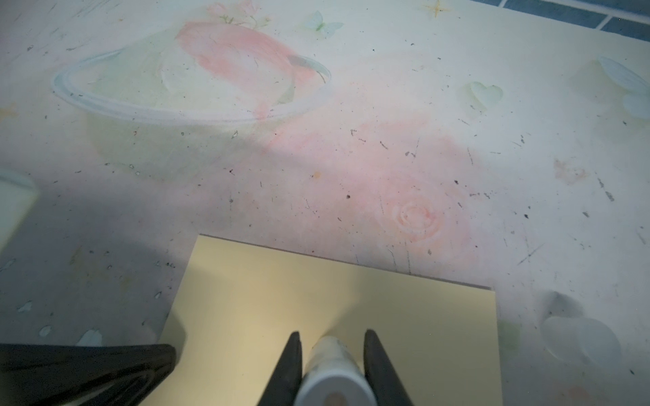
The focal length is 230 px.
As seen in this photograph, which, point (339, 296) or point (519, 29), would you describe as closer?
point (339, 296)

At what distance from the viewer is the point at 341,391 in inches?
2.56

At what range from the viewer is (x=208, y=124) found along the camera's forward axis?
0.700ft

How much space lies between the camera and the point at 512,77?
0.812 feet

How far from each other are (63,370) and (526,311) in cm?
26.2

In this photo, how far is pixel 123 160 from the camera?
0.197 m

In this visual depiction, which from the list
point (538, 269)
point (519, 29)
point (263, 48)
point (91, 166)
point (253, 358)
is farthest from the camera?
point (519, 29)

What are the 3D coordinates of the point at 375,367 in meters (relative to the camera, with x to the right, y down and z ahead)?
(0.014, 0.046, 0.072)

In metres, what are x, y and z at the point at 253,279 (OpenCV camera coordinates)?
(-0.055, 0.045, 0.164)

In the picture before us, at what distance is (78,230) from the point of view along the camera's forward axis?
0.573 ft

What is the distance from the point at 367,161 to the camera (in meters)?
0.204

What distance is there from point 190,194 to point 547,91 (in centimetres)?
36.3

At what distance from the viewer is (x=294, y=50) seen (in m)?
0.253

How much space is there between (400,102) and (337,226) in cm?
14.0

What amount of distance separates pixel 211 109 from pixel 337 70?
5.28 inches

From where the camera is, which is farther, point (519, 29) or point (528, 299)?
point (519, 29)

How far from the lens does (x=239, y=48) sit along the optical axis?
0.826ft
